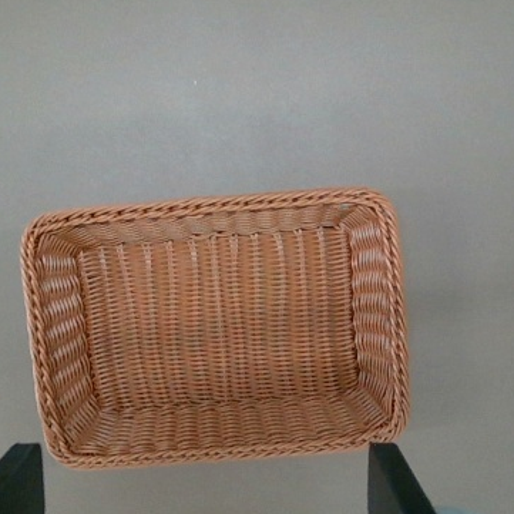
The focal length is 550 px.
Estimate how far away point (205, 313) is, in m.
0.558
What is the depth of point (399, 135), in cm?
55.0
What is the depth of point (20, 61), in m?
0.543
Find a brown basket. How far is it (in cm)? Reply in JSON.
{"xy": [204, 329], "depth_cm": 56.0}
